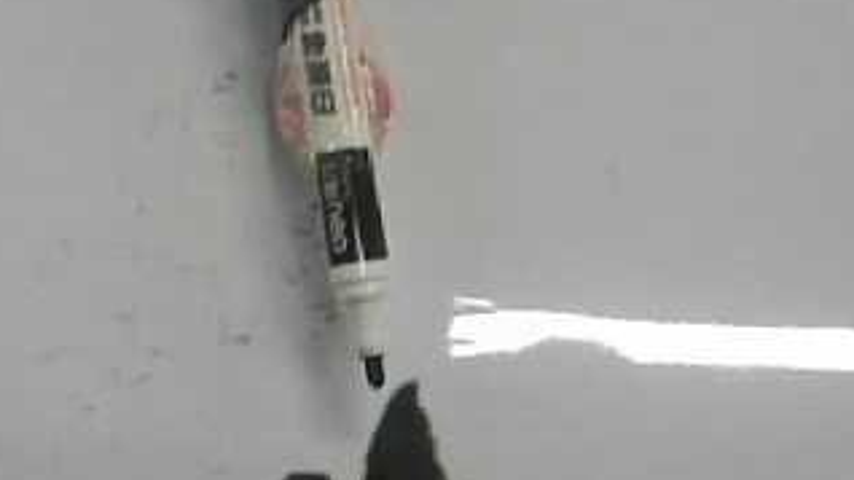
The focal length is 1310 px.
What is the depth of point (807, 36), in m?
0.338
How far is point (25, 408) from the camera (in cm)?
32.9
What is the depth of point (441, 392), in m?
0.329
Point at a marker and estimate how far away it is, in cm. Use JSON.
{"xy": [328, 89], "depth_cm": 31.1}
